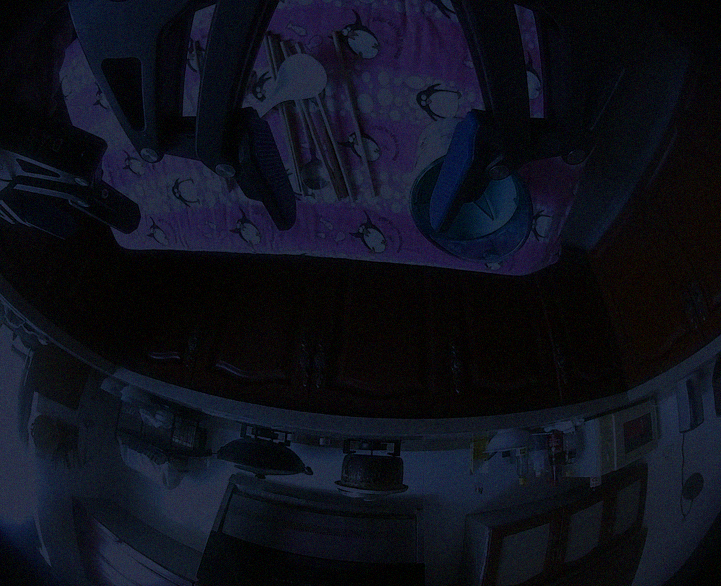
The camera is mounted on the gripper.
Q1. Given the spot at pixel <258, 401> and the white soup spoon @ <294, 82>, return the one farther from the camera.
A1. spot at pixel <258, 401>

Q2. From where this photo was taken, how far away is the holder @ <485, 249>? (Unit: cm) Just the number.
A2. 27.7

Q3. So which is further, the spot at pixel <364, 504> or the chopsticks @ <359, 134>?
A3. spot at pixel <364, 504>

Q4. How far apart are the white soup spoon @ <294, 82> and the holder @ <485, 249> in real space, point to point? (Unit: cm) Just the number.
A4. 27.4

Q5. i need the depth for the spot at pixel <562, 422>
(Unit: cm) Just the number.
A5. 70.9

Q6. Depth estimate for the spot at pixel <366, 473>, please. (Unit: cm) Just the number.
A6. 73.5

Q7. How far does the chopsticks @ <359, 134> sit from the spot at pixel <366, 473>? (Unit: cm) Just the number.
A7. 87.7

